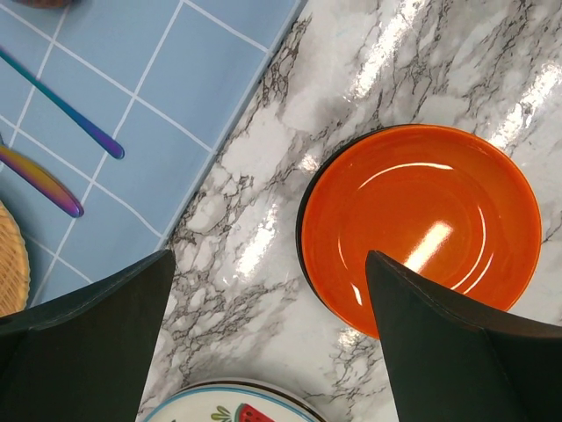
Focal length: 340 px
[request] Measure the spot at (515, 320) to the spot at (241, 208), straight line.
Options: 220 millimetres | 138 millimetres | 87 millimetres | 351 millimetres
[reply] 220 millimetres
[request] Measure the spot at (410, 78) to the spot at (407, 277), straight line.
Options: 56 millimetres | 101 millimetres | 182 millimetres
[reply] 182 millimetres
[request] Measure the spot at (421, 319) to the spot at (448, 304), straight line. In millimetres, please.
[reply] 9 millimetres.
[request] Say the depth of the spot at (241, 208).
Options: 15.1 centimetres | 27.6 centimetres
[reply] 27.6 centimetres
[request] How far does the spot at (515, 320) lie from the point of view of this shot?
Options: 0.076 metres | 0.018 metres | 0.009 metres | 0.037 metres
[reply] 0.076 metres
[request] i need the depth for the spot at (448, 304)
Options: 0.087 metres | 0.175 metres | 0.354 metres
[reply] 0.087 metres
